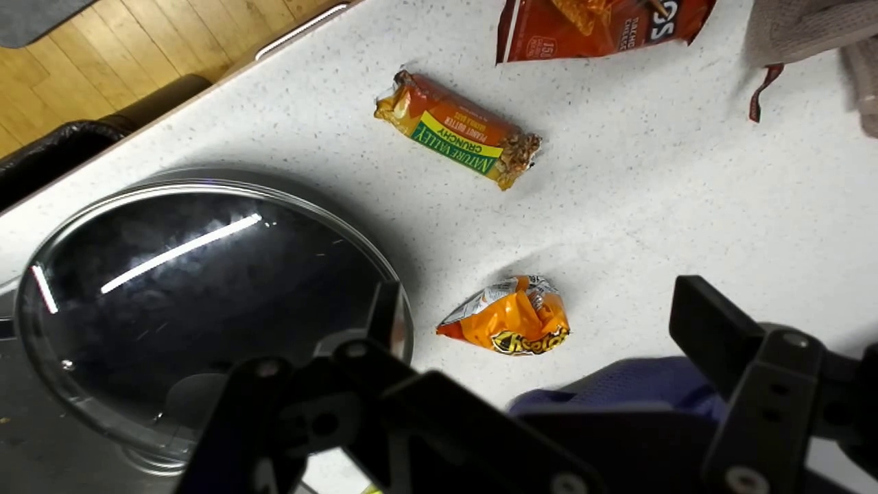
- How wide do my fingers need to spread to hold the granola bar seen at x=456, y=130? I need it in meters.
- about 0.044 meters
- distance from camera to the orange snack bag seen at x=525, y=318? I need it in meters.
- about 0.422 meters
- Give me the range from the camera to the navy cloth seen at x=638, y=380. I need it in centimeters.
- about 53.4 centimeters
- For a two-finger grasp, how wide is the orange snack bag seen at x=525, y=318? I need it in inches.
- about 2.6 inches
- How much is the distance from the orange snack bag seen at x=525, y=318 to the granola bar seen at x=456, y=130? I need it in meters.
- about 0.169 meters
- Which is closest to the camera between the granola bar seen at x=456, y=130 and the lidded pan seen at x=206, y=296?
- the granola bar
